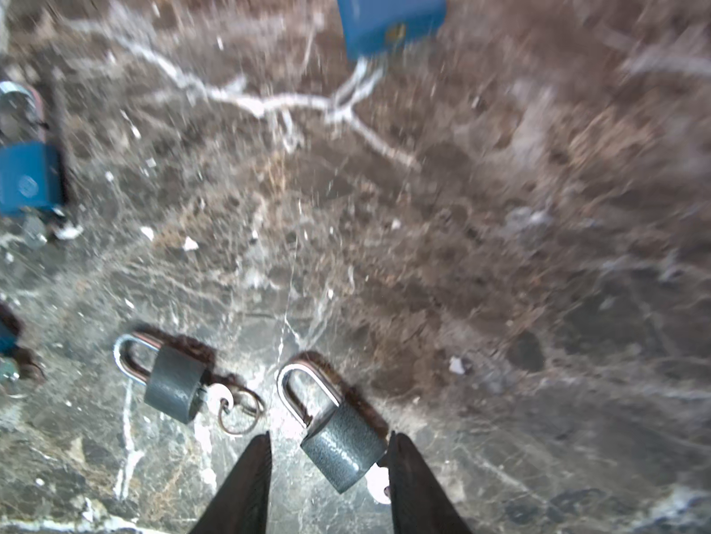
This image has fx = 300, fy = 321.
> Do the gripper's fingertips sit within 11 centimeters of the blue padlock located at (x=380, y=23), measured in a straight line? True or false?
False
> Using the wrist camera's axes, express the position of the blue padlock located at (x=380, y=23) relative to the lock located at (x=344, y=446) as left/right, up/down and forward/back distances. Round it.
2 centimeters right; 18 centimeters up; 1 centimeter back
